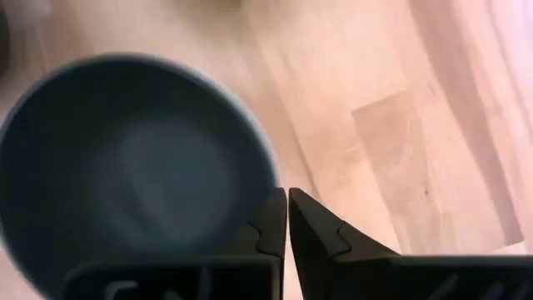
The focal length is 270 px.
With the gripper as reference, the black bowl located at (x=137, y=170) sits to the left.
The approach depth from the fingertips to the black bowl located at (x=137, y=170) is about 6.1 centimetres.
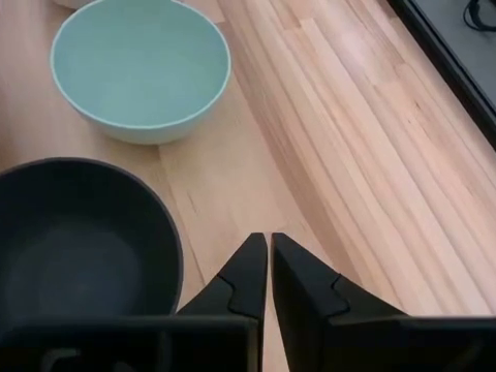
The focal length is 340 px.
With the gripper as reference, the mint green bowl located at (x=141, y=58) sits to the left.
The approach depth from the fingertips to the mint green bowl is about 27.6 centimetres.
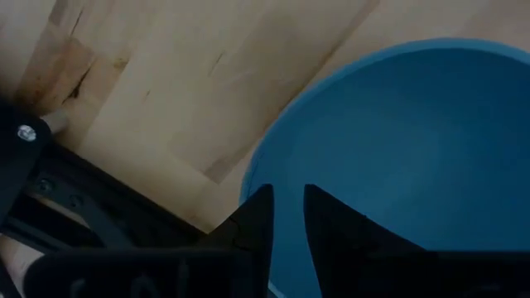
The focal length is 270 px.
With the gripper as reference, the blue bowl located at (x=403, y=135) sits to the right.
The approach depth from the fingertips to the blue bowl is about 6.5 centimetres.
